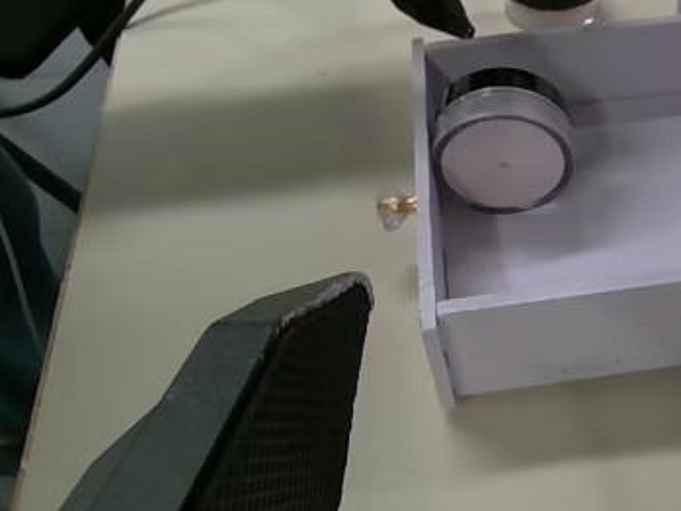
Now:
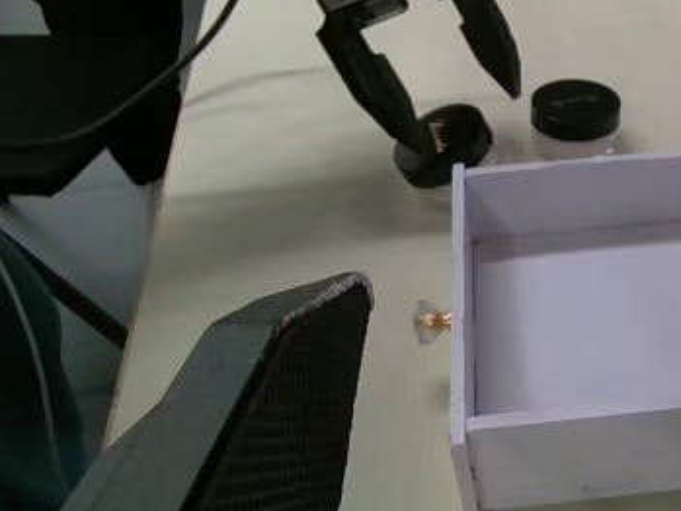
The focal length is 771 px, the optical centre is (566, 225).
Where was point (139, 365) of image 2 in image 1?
[93, 242]
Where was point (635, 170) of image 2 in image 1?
[609, 39]
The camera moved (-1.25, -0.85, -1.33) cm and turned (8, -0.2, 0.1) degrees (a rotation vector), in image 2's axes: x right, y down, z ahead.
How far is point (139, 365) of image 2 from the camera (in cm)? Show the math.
Same point in image 1: (93, 242)
Lens distortion: too large to triangulate
Depth ≈ 31.7 cm
